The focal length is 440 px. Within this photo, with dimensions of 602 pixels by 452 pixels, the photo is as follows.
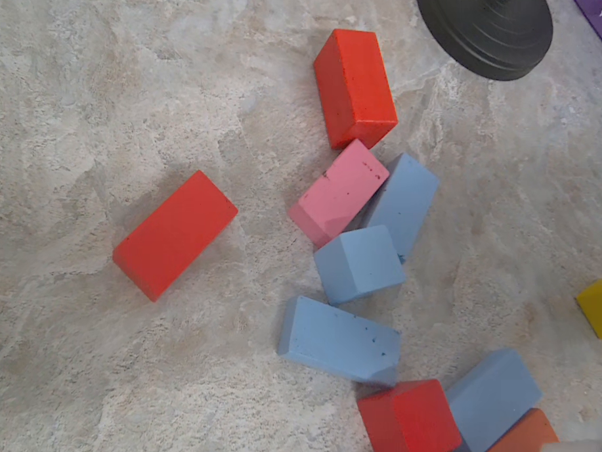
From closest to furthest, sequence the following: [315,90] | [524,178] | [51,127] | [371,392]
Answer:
[51,127], [371,392], [315,90], [524,178]

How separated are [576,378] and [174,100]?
0.285 meters

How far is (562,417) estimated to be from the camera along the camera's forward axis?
0.279 metres

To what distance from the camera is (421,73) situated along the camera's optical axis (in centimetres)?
32.7

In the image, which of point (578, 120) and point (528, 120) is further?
point (578, 120)

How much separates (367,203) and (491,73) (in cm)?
15.2

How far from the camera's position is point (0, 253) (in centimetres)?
17.8

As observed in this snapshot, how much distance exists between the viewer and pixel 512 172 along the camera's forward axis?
33.0cm

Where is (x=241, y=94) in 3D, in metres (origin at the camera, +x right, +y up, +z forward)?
(-0.037, 0.071, 0.259)

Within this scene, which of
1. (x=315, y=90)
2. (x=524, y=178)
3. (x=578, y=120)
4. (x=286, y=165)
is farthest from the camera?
(x=578, y=120)

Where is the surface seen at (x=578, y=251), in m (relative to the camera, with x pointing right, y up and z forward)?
(0.182, -0.017, 0.330)

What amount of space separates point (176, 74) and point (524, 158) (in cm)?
24.5

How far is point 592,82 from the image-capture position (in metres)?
0.401

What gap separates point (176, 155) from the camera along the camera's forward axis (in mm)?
229

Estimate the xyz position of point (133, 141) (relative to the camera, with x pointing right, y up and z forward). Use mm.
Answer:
(-89, 41, 222)

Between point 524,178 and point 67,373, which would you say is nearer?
point 67,373

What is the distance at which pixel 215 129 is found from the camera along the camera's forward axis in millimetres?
244

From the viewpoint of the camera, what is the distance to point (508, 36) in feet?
1.144

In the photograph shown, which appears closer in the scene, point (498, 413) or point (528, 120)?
point (498, 413)

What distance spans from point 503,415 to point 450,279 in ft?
0.236

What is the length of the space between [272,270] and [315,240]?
30mm

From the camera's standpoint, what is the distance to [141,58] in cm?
23.9

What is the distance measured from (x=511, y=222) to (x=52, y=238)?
0.915 ft
